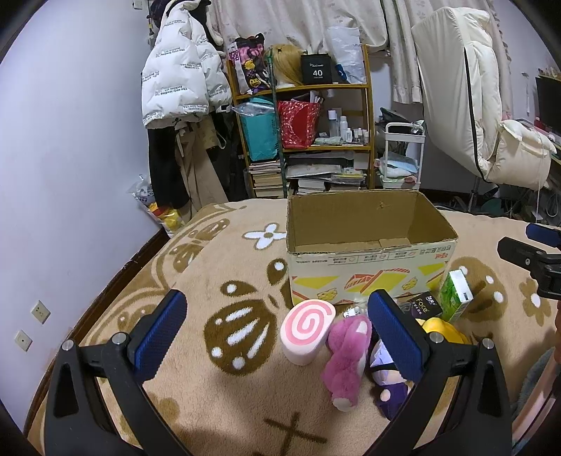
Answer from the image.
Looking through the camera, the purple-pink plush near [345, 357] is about 19.1 cm away.
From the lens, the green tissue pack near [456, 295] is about 19.8 cm away.
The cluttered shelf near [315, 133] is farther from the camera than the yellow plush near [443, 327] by 87.0 cm.
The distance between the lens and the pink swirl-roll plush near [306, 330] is 22.8 cm.
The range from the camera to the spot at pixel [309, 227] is 38.8 cm.
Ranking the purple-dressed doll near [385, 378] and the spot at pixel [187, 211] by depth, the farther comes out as the spot at pixel [187, 211].
